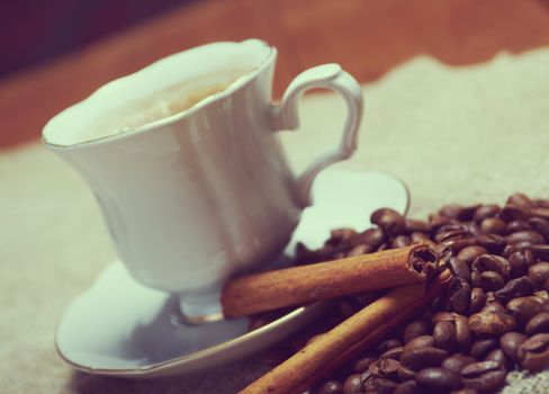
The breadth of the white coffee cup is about 3.5in.
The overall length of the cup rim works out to 3.0in.
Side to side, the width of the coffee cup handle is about 1.1in.
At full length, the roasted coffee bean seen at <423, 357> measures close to 0.5in.
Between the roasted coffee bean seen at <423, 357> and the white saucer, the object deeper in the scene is the white saucer.
